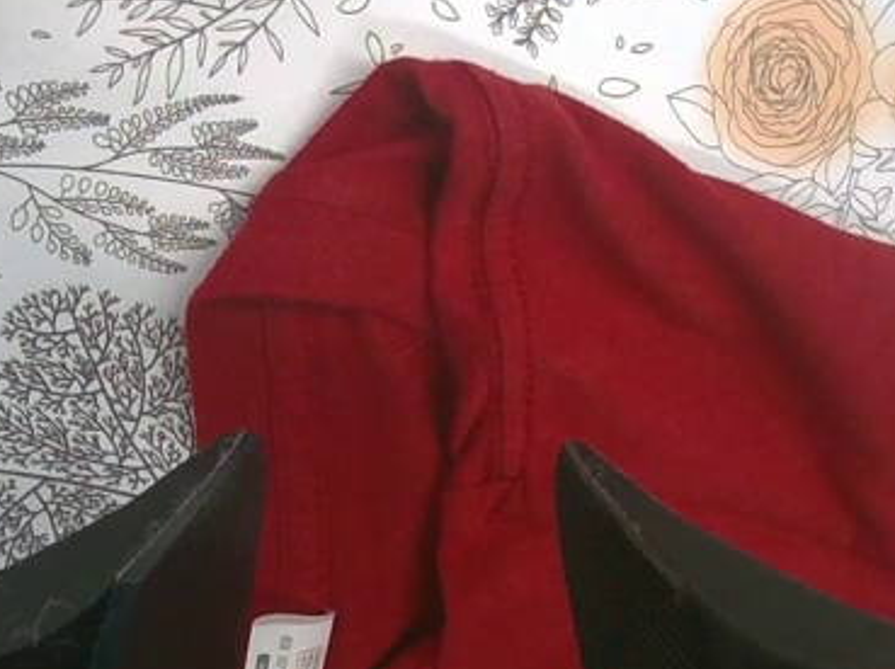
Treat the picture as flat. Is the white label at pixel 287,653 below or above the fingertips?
Below.
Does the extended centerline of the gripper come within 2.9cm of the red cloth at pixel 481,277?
Yes.
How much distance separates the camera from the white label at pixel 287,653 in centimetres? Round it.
Approximately 20cm.
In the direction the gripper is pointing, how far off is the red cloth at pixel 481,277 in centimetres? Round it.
Approximately 5cm.
